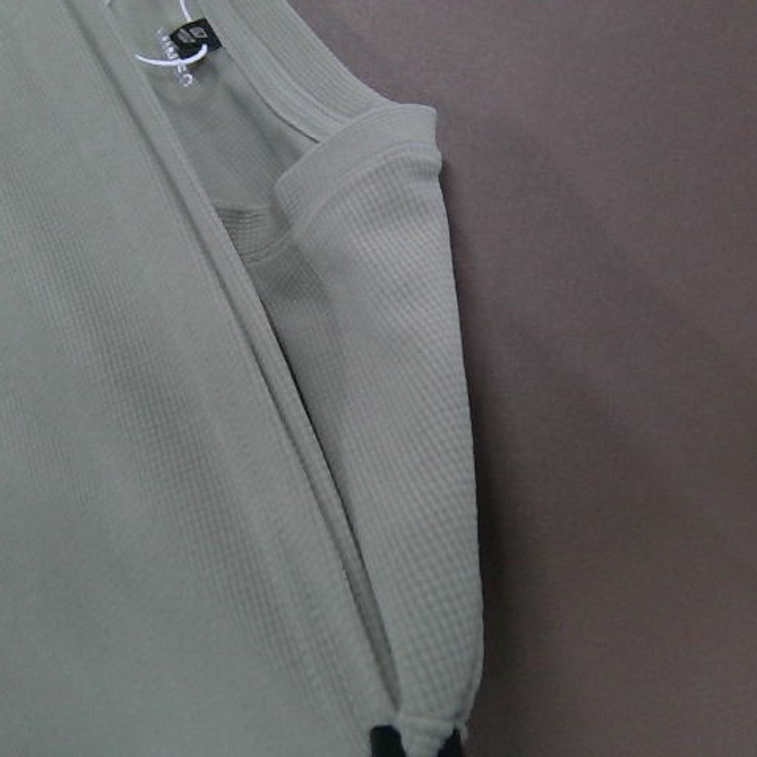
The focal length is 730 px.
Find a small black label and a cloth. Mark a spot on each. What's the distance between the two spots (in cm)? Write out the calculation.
Small black label: at (196, 32), depth ≈ 26.0 cm
Cloth: at (133, 261), depth ≈ 24.4 cm
Offset in the image plane ≈ 8.6 cm
Depth offset = 26.0 - 24.4 = 1.6 cm
Total distance = √(offset in the image plane² + depth offset²) = √(8.6² + 1.6²) = 8.7 cm
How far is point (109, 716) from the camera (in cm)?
23.9
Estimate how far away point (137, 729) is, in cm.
23.7
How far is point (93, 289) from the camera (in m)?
0.24
